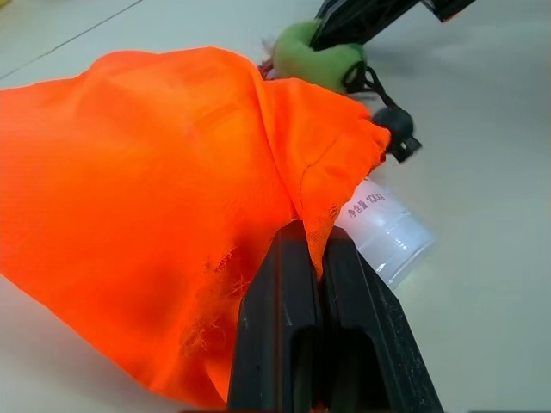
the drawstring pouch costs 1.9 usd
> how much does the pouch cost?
the pouch costs 1.9 usd.
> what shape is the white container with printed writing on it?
it's roughly cylindrical.
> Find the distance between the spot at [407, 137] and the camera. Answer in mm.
Around 123 millimeters
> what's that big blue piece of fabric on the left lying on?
the fabric is actually bright orange, not blue, and it's on a pale, whitish surface.
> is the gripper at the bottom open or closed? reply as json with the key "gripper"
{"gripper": "closed"}
